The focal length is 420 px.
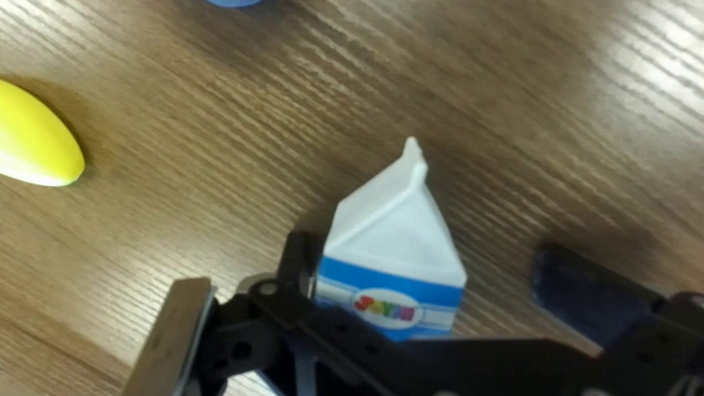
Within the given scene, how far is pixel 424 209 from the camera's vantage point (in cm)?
12.5

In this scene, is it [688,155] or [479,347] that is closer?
[479,347]

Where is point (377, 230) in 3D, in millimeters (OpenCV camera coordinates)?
(8, 10, 126)

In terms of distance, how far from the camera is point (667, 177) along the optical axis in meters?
0.136

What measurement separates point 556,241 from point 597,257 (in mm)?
15

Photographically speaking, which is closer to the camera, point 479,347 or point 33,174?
point 479,347

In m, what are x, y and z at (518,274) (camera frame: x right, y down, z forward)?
(0.059, 0.028, 0.150)

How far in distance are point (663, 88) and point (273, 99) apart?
0.123 meters

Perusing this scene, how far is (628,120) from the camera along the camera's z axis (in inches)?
5.21

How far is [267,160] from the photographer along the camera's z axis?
0.149 meters

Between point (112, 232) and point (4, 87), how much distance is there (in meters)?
0.061

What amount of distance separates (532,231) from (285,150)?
0.090 m

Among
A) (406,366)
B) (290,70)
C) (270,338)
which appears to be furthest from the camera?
(290,70)

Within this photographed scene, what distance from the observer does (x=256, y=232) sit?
158 millimetres

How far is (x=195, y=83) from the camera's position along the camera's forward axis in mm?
145

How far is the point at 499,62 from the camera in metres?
0.131

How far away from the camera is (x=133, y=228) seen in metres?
0.164

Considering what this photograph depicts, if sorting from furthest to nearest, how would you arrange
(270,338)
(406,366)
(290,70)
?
(290,70) → (270,338) → (406,366)

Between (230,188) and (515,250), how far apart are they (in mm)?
105

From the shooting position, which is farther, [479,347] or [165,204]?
[165,204]

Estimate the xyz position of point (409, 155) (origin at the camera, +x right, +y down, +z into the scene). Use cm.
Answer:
(1.9, -1.4, 13.5)

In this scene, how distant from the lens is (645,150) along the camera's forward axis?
0.442ft

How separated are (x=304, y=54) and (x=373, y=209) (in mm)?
57
